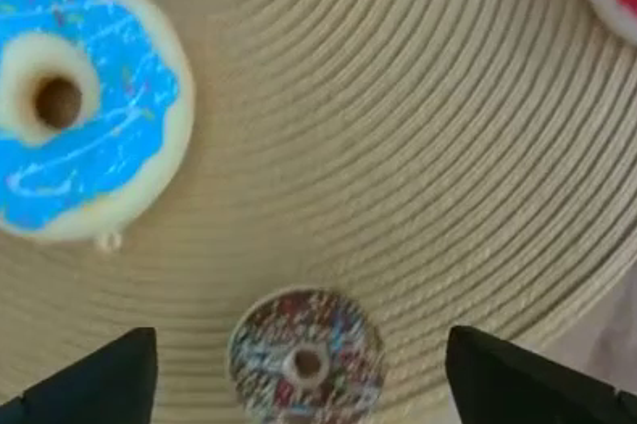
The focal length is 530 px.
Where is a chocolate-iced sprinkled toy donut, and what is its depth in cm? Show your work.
Location: (305, 347)
Edge pixels: (228, 364), (383, 364)
Apparent size = 383 - 228 = 155 px
Actual size ~ 4.5 cm
Distance = focal length * actual size / apparent size = 530 * 4.5 / 155 = 15.4 cm
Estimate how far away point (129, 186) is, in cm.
14.4
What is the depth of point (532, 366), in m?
0.088
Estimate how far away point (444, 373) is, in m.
0.169
